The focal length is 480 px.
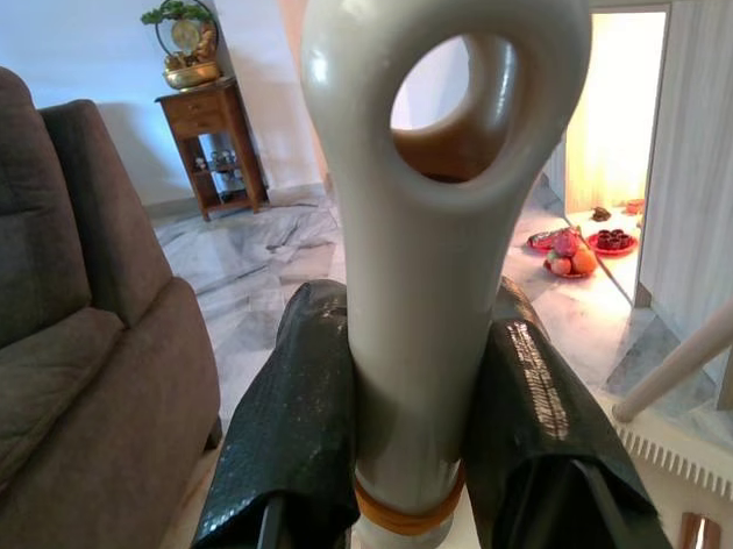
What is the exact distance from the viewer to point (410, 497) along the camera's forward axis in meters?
0.084

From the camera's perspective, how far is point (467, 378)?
6.9 cm

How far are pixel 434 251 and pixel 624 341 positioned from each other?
135.8cm

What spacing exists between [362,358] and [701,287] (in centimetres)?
118.6

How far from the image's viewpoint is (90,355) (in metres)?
0.774

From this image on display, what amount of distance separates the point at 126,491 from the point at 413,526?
860 millimetres

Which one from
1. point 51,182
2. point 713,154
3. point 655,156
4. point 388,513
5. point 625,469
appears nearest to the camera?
point 625,469

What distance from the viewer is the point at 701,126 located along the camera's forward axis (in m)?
0.942

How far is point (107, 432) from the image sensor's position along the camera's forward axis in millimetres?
769

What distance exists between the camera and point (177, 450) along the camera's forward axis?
3.021ft

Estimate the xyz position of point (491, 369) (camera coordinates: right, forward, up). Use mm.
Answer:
(18, 70, -14)

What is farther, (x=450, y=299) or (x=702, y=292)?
(x=702, y=292)

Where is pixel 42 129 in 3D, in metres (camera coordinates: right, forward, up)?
(-0.533, 0.782, 0.238)

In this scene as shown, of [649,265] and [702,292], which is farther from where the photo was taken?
[649,265]

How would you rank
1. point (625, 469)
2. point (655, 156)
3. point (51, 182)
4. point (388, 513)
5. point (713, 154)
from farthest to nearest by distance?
point (655, 156) > point (713, 154) > point (51, 182) > point (388, 513) > point (625, 469)

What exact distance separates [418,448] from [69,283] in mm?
880

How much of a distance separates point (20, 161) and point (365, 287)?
35.44 inches

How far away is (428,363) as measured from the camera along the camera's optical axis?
64 mm

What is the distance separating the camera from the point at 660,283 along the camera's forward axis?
3.918ft

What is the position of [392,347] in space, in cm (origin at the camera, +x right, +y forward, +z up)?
(0.4, 6.4, -1.0)

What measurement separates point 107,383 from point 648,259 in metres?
1.276

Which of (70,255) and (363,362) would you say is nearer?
(363,362)

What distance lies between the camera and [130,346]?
83.2 centimetres
